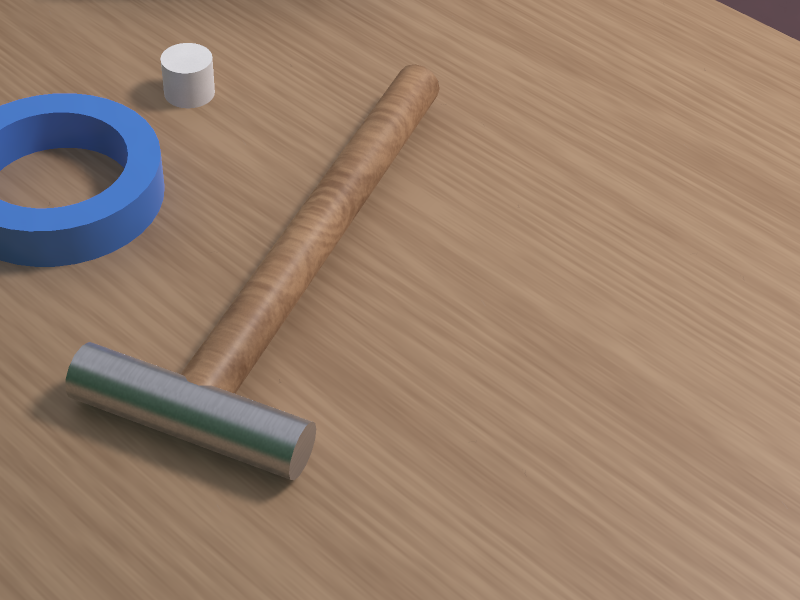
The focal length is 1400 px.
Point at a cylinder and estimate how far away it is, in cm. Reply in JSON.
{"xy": [187, 75], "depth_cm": 77.1}
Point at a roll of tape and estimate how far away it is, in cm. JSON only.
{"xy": [94, 216], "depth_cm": 68.6}
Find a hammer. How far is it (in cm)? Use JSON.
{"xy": [258, 312], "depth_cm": 64.4}
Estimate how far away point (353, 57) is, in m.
0.826
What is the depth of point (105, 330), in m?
0.666
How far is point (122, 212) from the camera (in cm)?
69.2
